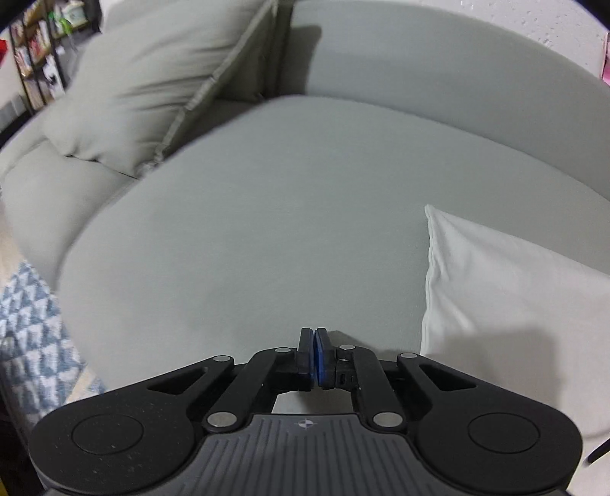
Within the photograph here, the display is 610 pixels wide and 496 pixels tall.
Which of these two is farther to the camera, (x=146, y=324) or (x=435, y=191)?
(x=435, y=191)

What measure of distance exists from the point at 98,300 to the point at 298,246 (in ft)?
0.66

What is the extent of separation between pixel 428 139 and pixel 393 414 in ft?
1.45

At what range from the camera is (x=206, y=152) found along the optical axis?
37.5 centimetres

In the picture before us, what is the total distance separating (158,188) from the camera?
0.32 meters

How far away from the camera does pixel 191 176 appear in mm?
332

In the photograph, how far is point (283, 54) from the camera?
1.727 feet

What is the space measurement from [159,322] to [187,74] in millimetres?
426

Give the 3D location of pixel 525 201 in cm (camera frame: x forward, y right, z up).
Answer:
(30.3, 29.5, 9.2)

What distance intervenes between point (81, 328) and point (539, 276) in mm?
426

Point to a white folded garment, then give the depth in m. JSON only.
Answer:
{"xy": [507, 289], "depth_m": 0.192}

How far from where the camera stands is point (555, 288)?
0.626 ft

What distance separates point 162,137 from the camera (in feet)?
1.25

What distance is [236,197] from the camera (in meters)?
0.30

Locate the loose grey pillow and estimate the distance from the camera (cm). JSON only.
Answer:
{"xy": [152, 84], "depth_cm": 36.5}

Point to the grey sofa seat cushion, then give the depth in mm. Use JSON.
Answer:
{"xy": [266, 213], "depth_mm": 277}

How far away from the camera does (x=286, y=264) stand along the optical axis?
0.23m

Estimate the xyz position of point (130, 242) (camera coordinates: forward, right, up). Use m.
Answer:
(0.259, -0.191, 0.028)

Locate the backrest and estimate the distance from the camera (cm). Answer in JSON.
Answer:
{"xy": [438, 68], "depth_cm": 41.0}

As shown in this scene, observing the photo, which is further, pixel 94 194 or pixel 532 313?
pixel 94 194
